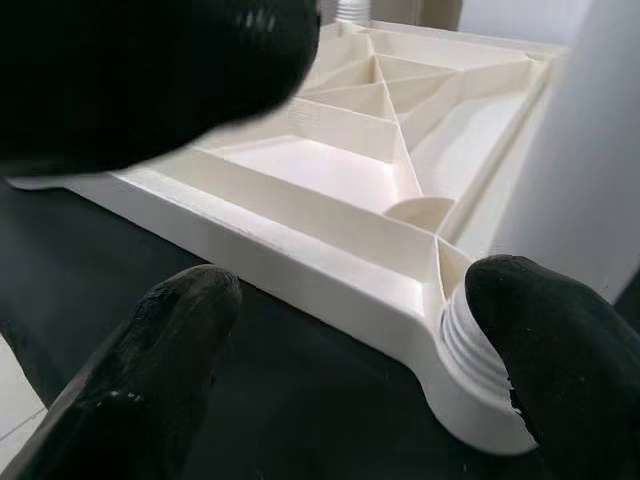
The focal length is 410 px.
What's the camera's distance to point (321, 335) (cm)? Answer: 17.1 cm
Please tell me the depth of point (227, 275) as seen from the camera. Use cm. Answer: 9.7 cm
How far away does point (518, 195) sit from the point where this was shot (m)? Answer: 0.105 m
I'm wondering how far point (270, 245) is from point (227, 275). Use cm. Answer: 7.0 cm
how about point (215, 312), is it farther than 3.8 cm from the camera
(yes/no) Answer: Yes
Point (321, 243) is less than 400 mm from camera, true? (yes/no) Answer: Yes
